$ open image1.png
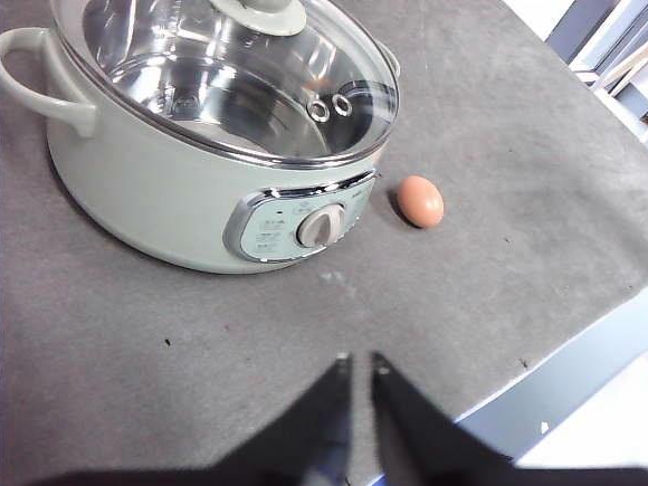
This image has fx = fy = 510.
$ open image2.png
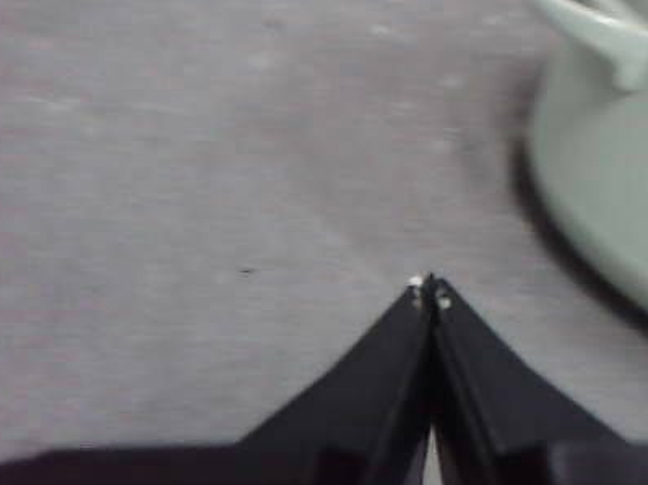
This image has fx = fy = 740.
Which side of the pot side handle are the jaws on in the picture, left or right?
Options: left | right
left

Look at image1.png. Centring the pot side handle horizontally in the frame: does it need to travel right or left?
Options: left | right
right

